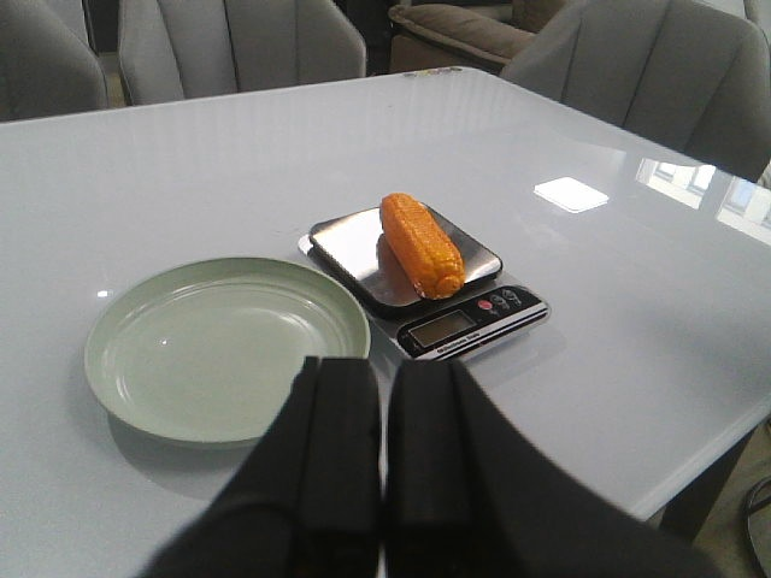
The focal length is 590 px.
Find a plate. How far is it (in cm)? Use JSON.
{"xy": [196, 354], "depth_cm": 44.0}
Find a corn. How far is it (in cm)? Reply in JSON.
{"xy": [429, 258], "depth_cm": 45.4}
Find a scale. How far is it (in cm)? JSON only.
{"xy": [494, 306], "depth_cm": 49.6}
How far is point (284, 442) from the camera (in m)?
0.09
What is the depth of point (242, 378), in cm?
42.4
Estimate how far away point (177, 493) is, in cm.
35.4
